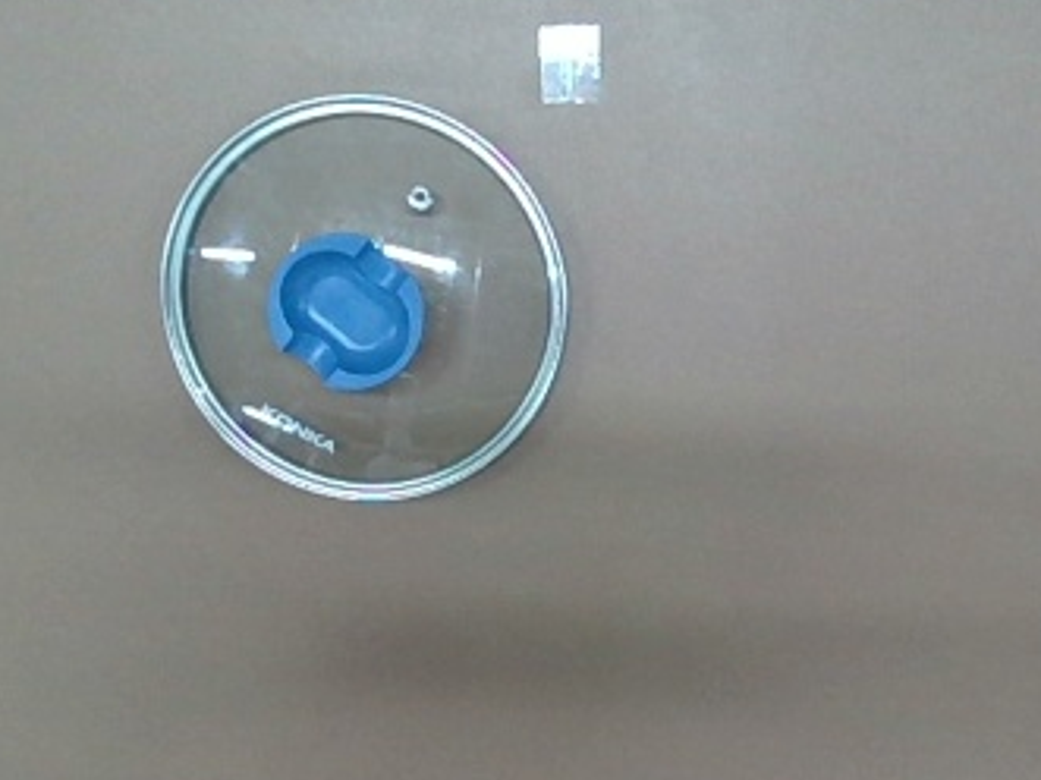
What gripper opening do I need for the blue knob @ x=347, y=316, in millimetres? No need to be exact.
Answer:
Around 62 mm.
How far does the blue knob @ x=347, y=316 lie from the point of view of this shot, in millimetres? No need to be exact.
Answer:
Around 477 mm.
